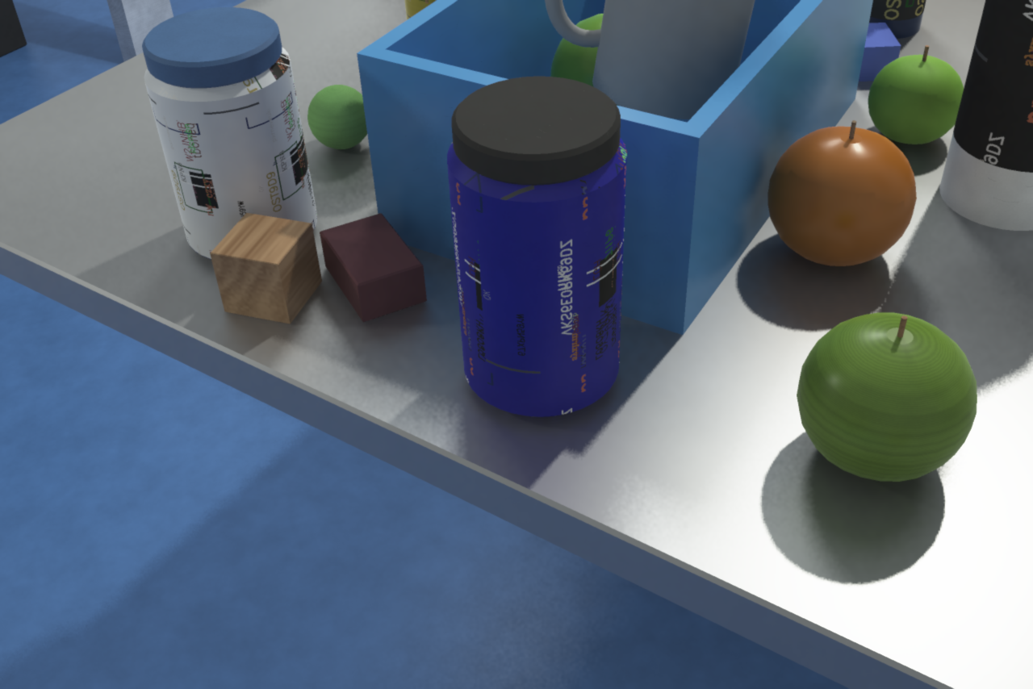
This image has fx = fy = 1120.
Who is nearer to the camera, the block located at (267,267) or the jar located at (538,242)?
jar
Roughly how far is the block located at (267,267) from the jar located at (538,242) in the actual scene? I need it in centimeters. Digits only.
18.3
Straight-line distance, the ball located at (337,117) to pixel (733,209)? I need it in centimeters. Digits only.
27.7
